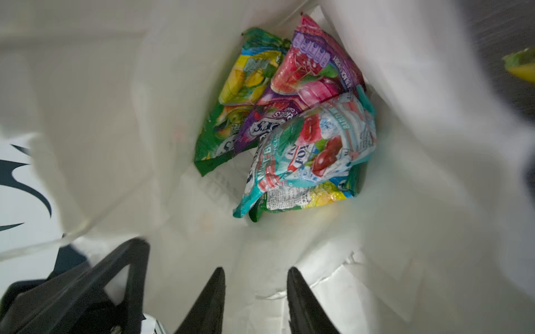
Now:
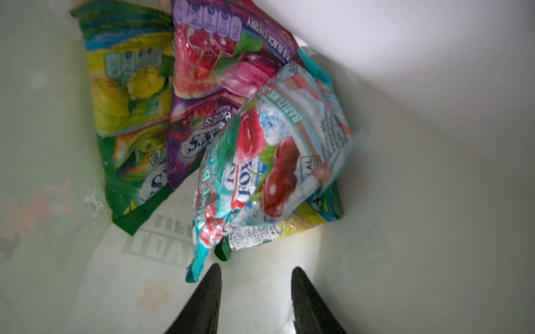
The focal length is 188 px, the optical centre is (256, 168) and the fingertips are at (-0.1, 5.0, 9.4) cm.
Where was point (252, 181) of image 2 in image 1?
[306, 156]
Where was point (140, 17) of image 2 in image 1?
[268, 40]
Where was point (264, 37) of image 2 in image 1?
[340, 71]
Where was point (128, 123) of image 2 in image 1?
[232, 100]
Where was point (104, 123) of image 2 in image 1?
[225, 96]
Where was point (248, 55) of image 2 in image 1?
[325, 78]
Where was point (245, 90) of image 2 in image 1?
[311, 101]
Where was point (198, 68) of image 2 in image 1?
[291, 76]
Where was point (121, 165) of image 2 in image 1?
[218, 125]
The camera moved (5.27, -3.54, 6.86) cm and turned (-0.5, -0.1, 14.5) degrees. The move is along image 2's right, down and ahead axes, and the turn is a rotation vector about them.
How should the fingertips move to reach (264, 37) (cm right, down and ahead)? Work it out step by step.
Same point in image 1: (340, 71)
Lens distortion: small
Without the rotation = (340, 71) rotated by (0.5, 0.1, -14.5) degrees = (313, 51)
Parallax in x = 313 - 264 = 49 px
Pixels from centre = 313 - 256 = 57 px
Depth = (focal length * move right - pixels from centre * move ahead) / parallax = (188 * 5.27 - 57 * 6.86) / 49 = (990.76 - 391.02) / 49 = 599.74 / 49 = 12.2 cm
Right of the camera ≈ 0.6 cm
Down from the camera ≈ -8.0 cm
From the fingertips = (right, down, depth) - fingertips = (0.6, -8.0, 12.2) - (-0.1, 5.0, 9.4) = (0.7, -13.0, 2.8) cm
Would the fingertips close on that exact spot? no
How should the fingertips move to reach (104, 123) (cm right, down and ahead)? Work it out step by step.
Same point in image 1: (225, 96)
Lens distortion: small
Without the rotation = (225, 96) rotated by (0.5, 0.1, -14.5) degrees = (208, 104)
Parallax in x = 208 - 104 = 104 px
Pixels from centre = 208 - 256 = -48 px
Depth = (focal length * move right - pixels from centre * move ahead) / parallax = (188 * 5.27 - (-48) * 6.86) / 104 = (990.76 - (-329.28)) / 104 = 1320.04 / 104 = 12.7 cm
Right of the camera ≈ -10.3 cm
Down from the camera ≈ -2.8 cm
From the fingertips = (right, down, depth) - fingertips = (-10.3, -2.8, 12.7) - (-0.1, 5.0, 9.4) = (-10.2, -7.8, 3.3) cm
Would the fingertips close on that exact spot? no
